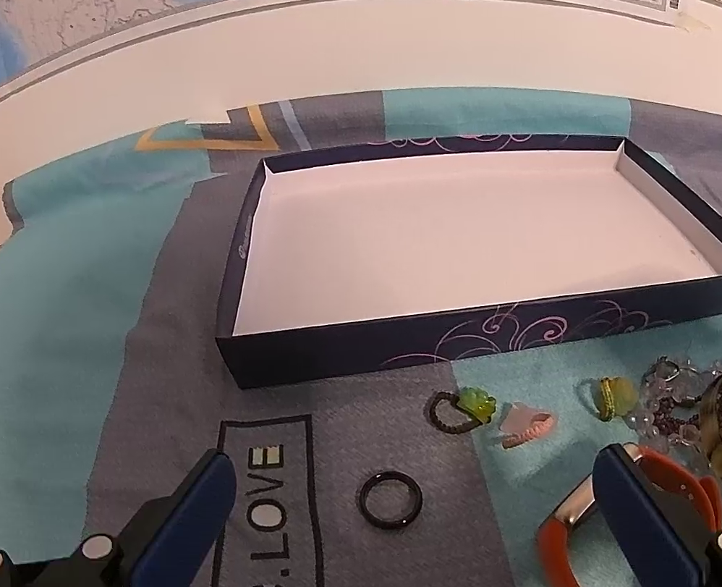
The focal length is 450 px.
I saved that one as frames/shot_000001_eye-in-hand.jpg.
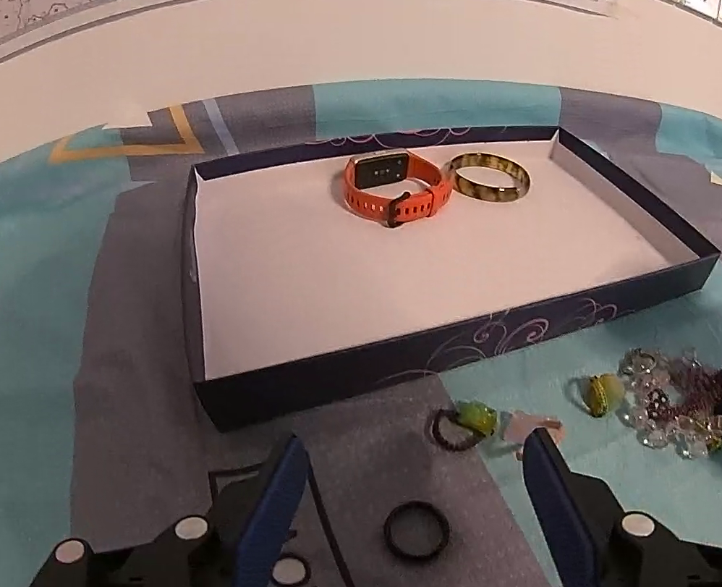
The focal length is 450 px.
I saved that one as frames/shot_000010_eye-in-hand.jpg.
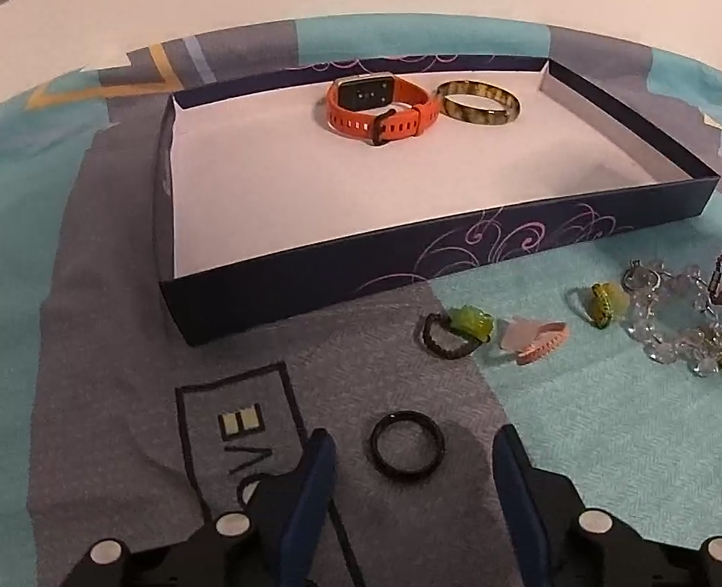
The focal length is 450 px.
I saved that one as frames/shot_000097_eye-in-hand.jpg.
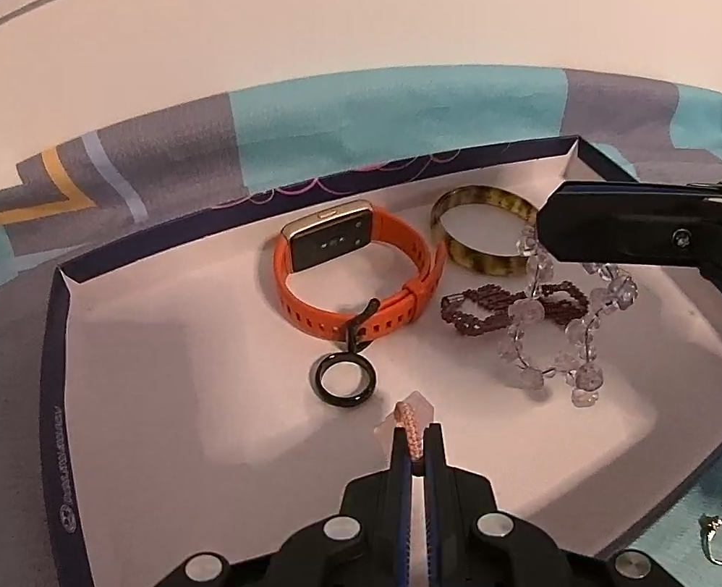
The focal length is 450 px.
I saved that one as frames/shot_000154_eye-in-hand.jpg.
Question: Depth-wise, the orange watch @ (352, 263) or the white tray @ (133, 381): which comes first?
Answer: the white tray

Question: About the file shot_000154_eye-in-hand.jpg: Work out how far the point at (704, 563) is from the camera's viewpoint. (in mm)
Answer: 104 mm

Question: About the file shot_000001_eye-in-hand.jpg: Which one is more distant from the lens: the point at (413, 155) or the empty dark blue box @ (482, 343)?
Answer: the point at (413, 155)

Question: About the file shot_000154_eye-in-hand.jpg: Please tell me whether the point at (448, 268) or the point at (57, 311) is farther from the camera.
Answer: the point at (448, 268)

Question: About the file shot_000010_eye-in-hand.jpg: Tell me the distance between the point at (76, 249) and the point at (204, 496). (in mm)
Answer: 214 mm

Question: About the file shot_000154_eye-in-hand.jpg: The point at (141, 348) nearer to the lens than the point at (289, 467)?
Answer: no

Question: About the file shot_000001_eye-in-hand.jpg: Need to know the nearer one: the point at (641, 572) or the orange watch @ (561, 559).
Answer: the point at (641, 572)

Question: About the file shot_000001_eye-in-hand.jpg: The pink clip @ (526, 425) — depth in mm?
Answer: 160 mm

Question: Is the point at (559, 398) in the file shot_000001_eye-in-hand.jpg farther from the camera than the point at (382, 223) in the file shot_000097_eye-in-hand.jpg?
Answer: no

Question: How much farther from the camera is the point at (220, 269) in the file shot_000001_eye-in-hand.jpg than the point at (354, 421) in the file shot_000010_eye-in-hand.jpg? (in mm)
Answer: 90 mm

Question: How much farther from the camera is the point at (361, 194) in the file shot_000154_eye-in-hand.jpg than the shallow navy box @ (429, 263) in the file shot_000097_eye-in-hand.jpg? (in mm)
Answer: 45 mm

